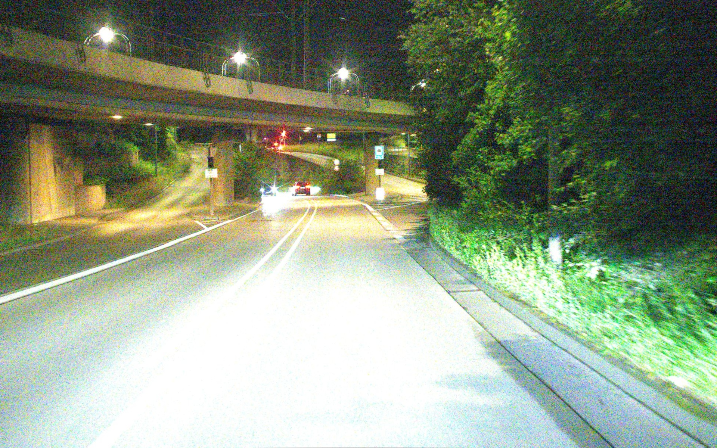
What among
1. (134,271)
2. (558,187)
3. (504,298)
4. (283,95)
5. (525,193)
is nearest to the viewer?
(504,298)

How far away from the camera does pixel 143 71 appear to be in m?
50.4

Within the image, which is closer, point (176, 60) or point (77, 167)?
point (176, 60)

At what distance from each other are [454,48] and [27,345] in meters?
16.3

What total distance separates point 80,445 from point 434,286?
13.7 m

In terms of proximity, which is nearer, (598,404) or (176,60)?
(598,404)

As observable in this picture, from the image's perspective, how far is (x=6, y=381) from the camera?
10.5 m

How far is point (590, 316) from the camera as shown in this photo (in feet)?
42.5

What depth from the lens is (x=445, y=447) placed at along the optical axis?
793 centimetres

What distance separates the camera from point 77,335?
46.1 ft

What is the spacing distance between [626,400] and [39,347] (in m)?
6.11

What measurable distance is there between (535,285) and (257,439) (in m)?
8.97

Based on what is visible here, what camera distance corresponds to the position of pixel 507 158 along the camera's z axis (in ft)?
71.8

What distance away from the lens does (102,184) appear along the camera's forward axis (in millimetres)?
74170

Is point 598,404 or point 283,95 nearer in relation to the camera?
point 598,404

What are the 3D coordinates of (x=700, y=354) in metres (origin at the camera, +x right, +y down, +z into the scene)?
(2.37, 0.93, 8.81)

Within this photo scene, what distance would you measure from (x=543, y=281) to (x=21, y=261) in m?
17.4

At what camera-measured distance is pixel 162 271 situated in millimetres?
24908

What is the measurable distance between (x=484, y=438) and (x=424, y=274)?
16.0 m

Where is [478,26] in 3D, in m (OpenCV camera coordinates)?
(2.60, -4.07, 27.19)

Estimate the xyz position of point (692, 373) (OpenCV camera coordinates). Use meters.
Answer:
(2.27, 1.04, 8.66)

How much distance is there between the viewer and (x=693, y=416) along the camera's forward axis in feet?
27.3

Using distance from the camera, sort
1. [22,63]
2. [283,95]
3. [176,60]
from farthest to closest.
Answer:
[283,95] > [176,60] > [22,63]
